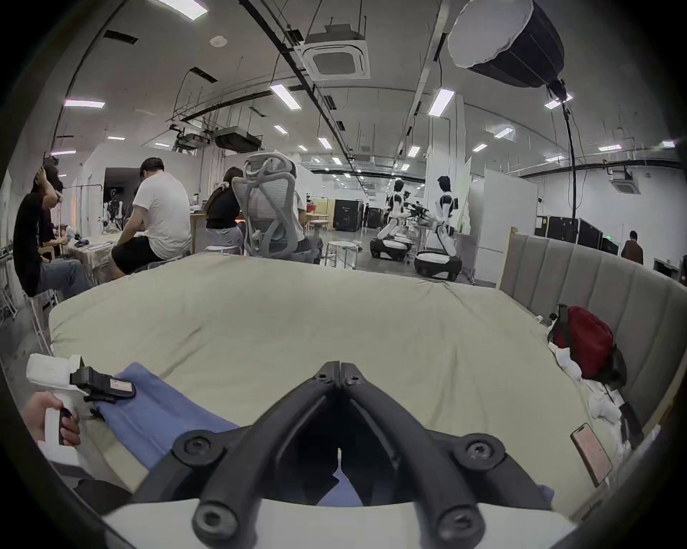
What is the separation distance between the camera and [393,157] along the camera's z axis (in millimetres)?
7071

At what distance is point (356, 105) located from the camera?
5322mm

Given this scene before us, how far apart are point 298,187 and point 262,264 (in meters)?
0.768

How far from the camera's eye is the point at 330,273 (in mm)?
1009

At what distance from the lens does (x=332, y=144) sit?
686.9cm

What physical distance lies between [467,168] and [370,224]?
4.389 meters

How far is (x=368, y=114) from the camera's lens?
5.753m

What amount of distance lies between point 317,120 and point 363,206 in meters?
3.625

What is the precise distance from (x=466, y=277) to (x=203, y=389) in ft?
11.614

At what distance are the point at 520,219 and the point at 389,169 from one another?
607.8cm

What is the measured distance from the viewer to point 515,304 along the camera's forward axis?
0.755 meters

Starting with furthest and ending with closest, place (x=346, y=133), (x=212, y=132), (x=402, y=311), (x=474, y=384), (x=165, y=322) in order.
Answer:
(x=346, y=133) → (x=212, y=132) → (x=402, y=311) → (x=165, y=322) → (x=474, y=384)

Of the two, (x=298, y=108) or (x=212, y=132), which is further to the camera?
(x=212, y=132)

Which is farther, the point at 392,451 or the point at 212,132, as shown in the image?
the point at 212,132

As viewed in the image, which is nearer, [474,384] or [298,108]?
[474,384]

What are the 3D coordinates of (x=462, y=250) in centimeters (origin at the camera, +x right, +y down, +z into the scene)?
(213.3, -43.9, 323.5)

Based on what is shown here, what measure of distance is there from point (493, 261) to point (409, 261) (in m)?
1.578

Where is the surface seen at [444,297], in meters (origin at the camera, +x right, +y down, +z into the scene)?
(0.437, 0.098, 0.811)

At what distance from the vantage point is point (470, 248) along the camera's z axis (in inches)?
115.05

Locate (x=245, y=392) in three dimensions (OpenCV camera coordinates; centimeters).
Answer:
(-16.9, 20.2, 28.7)

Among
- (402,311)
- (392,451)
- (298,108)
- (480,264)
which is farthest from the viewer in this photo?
(298,108)

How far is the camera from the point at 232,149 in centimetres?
558.6

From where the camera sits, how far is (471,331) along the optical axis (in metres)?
0.542
